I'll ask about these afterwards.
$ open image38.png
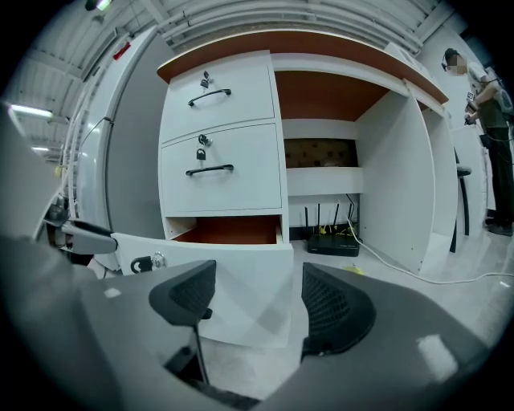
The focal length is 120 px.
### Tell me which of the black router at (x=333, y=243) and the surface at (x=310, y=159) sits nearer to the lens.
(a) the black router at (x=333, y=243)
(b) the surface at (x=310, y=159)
a

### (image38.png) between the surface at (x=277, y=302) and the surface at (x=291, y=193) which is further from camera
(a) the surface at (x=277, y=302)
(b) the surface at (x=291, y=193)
b

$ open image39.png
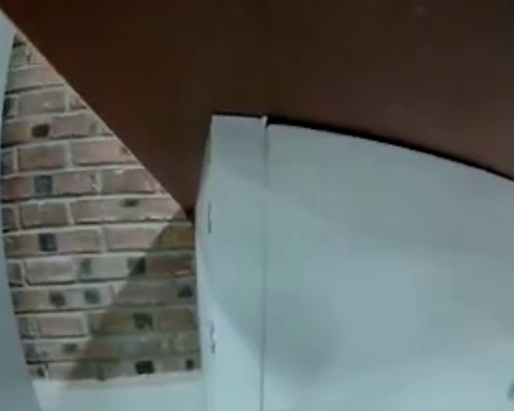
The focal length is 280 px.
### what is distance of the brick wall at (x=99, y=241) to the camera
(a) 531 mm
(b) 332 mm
a

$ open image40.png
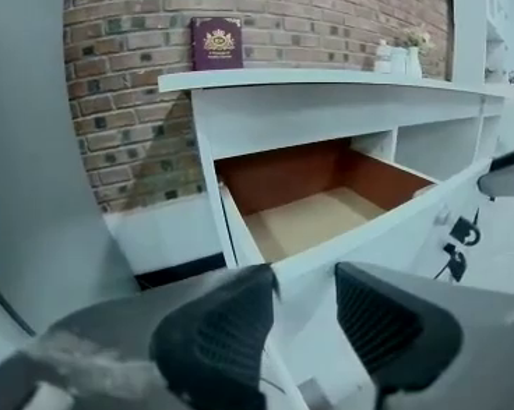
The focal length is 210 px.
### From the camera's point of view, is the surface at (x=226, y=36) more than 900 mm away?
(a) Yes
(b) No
b

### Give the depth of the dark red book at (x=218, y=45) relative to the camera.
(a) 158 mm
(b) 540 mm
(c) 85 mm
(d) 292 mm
b

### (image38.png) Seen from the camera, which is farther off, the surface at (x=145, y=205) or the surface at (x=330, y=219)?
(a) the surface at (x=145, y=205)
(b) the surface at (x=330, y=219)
b

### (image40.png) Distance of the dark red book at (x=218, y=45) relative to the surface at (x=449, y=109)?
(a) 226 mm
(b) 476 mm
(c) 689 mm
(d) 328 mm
c

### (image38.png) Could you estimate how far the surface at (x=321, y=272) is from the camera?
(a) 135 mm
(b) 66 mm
b

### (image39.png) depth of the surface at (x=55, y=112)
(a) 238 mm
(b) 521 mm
b

